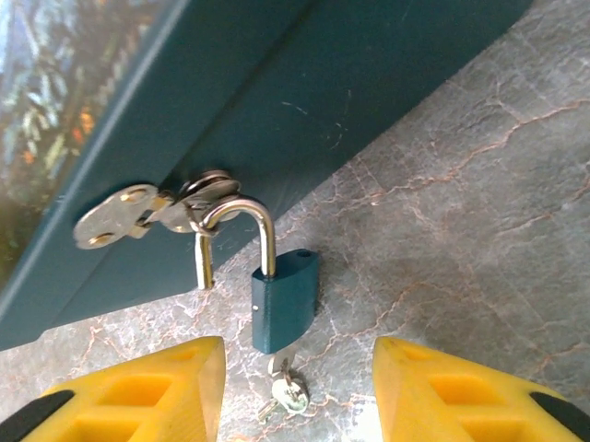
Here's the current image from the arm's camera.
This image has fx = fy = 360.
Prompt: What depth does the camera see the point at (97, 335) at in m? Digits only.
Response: 0.221

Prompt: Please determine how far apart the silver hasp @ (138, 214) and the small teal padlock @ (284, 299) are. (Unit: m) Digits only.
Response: 0.051

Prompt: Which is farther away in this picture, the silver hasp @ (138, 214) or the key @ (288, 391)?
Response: key

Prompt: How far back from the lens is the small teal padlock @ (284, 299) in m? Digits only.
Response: 0.106

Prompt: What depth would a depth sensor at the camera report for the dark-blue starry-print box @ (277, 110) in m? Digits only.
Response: 0.070

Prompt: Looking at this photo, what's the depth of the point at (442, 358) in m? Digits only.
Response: 0.077

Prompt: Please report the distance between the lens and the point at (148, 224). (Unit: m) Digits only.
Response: 0.078

